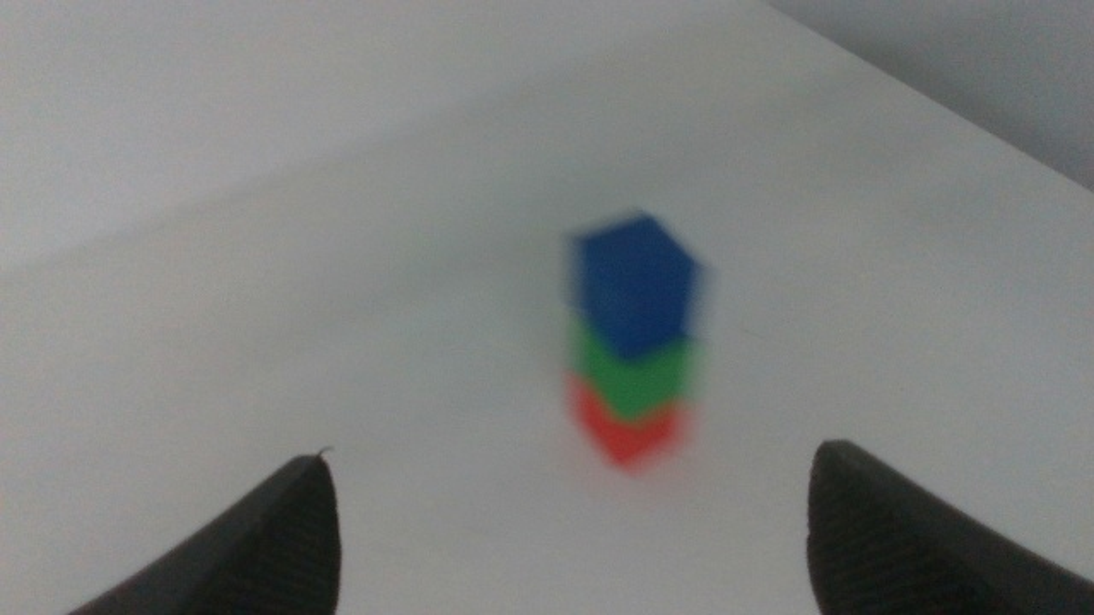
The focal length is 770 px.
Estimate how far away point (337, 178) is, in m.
0.690
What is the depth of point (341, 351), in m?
0.555
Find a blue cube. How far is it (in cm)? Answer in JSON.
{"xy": [636, 274], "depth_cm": 38.8}
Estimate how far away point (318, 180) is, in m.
0.687
